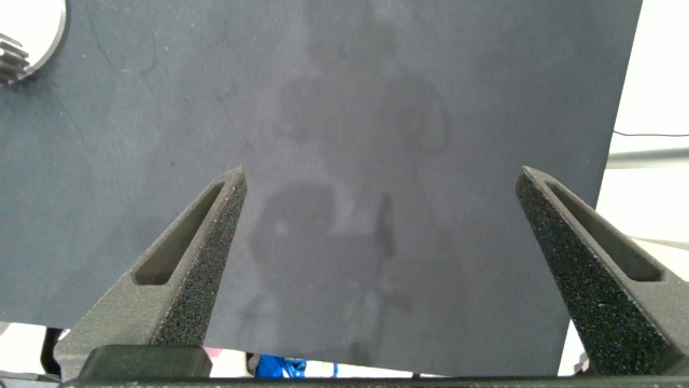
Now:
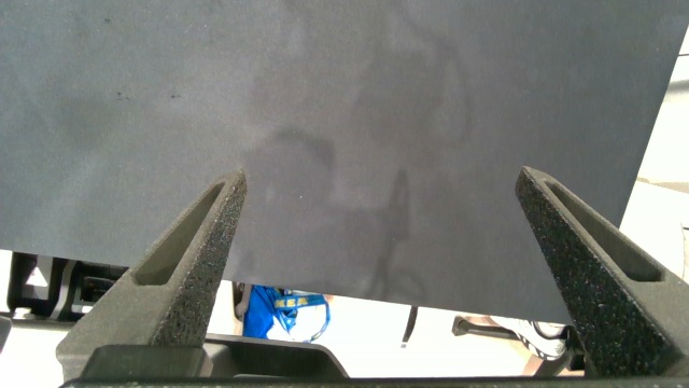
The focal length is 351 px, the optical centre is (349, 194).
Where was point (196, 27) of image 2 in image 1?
[233, 164]
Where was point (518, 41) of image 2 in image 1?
[476, 161]
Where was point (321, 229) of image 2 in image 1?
[325, 310]
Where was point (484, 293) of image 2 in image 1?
[461, 361]
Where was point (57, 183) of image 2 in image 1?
hidden
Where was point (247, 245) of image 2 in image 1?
[267, 324]
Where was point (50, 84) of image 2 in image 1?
[129, 209]
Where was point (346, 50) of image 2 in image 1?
[343, 174]
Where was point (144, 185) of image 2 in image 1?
hidden
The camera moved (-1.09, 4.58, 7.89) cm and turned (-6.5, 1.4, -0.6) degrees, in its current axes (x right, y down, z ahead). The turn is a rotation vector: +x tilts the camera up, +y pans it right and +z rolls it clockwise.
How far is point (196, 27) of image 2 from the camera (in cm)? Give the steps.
Same point in image 1: (233, 164)
Lens distortion: small
Without the rotation = (233, 164) rotated by (6.5, -1.4, 0.6) degrees = (222, 122)
Parallax in y = 122 - 27 = 95 px
Pixels from centre = 122 - 194 = -72 px
Depth = (focal length × move down - pixels from centre × move ahead) / parallax = (351 × 4.58 - (-72) × 7.89) / 95 = (1607.58 - (-568.08)) / 95 = 2175.66 / 95 = 22.9 cm
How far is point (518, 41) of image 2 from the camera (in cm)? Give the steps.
Same point in image 1: (476, 161)
Lens distortion: small
Without the rotation = (476, 161) rotated by (6.5, -1.4, 0.6) degrees = (469, 122)
Parallax in y = 122 - 41 = 81 px
Pixels from centre = 122 - 194 = -72 px
Depth = (focal length × move down - pixels from centre × move ahead) / parallax = (351 × 4.58 - (-72) × 7.89) / 81 = (1607.58 - (-568.08)) / 81 = 2175.66 / 81 = 26.9 cm
